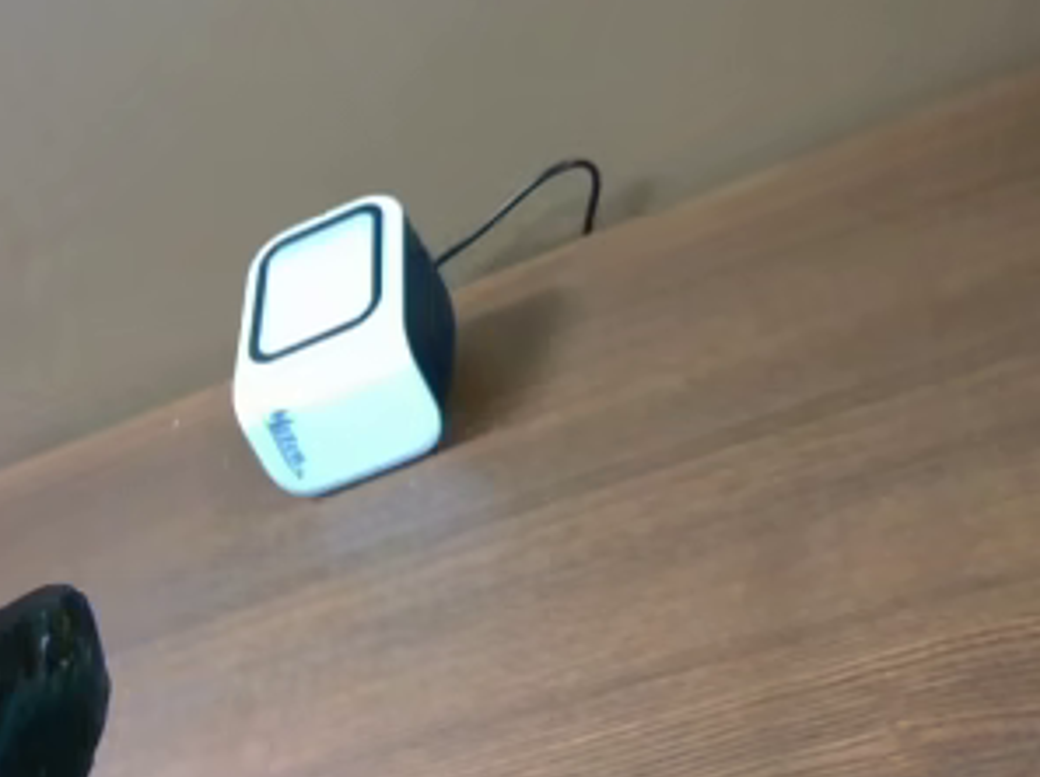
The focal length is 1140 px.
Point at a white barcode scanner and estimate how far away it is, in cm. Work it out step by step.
Pixel: (348, 302)
Opposite edges: (231, 393), (451, 302)
Size in the image = √((451 - 231)² + (393 - 302)²) = 238 px
Physical size ≈ 11.0 cm
Depth = focal length × physical size / size in the image = 1140 × 11.0 / 238 = 52.7 cm
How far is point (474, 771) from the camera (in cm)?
34.1
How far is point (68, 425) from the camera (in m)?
0.737
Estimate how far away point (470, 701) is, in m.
0.367
